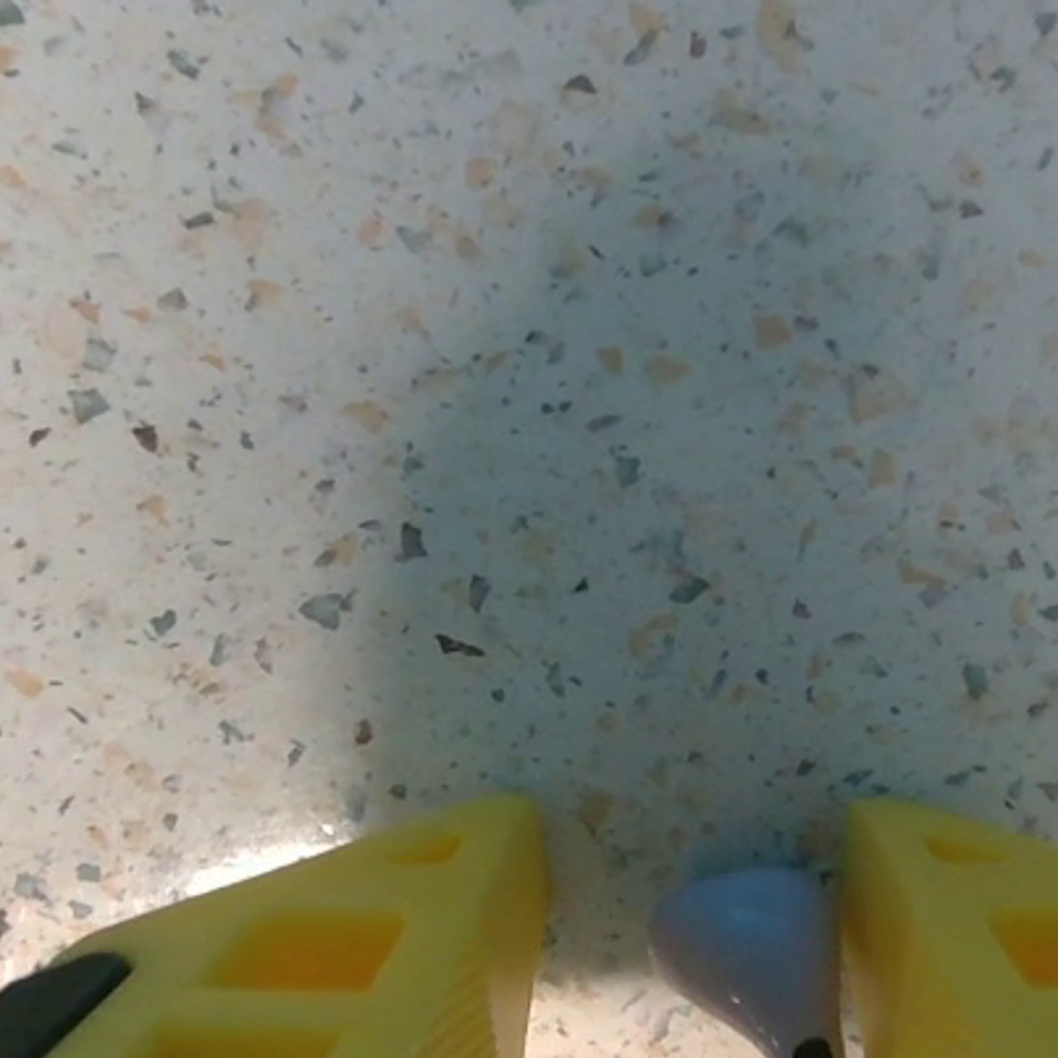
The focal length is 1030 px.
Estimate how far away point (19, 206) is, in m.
0.084
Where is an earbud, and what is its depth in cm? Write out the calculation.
Pixel: (741, 941)
Edge pixels: (666, 981), (840, 976)
Apparent size = √((840 − 666)² + (981 − 976)²) = 174 px
Physical size ≈ 1.5 cm
Depth = focal length × physical size / apparent size = 1030 × 1.5 / 174 = 8.9 cm
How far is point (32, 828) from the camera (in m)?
0.094
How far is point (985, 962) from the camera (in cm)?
6.3
